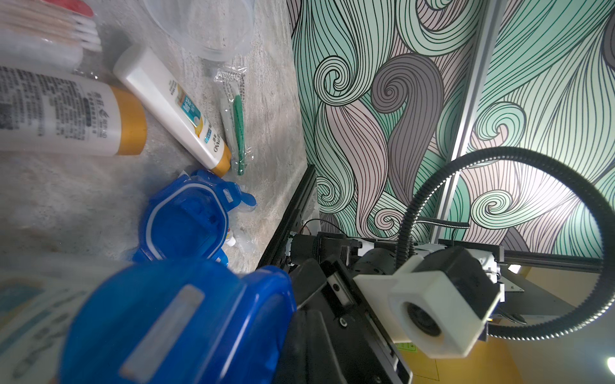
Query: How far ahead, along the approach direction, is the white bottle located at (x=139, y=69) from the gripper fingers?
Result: Approx. 10.6cm
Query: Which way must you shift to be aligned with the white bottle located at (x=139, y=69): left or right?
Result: Left
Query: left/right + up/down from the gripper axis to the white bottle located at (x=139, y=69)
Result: 11.1cm to the left and 9.4cm up
